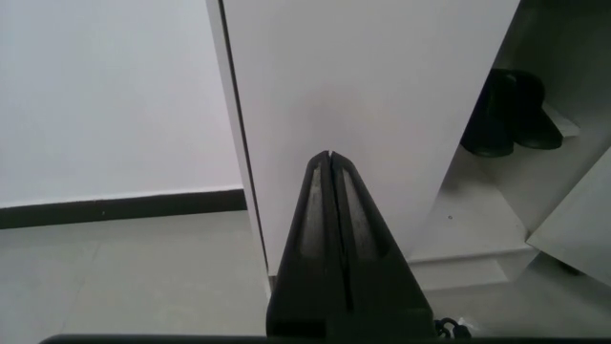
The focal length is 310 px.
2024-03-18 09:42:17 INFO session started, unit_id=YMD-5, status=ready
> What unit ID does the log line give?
YMD-5
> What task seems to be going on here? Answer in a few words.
Opening or closing a cabinet door
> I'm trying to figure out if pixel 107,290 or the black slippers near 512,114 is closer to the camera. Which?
The black slippers near 512,114.
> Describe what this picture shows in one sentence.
A dark gripper points toward a white cabinet with an open compartment holding dark footwear, beside a pale wall with a black baseboard and a grey floor.
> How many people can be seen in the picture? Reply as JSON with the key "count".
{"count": 0}
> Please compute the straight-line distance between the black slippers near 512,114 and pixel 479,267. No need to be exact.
0.38 metres.
